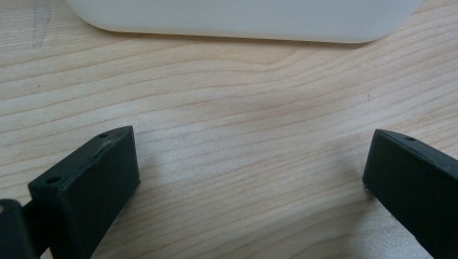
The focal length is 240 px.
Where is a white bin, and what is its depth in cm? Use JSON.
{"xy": [243, 18], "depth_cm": 10.9}
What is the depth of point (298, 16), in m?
0.106
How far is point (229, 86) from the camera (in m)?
0.115
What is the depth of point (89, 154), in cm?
6.5
